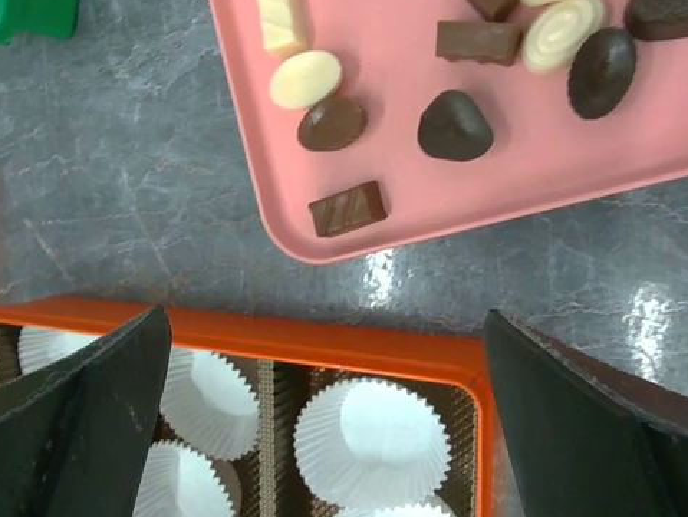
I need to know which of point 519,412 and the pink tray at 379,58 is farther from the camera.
The pink tray at 379,58

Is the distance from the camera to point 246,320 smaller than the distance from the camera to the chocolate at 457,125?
No

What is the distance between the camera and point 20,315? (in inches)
12.9 in

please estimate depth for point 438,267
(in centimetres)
28.3 cm

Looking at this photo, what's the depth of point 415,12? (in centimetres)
27.3 cm

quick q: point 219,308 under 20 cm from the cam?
No

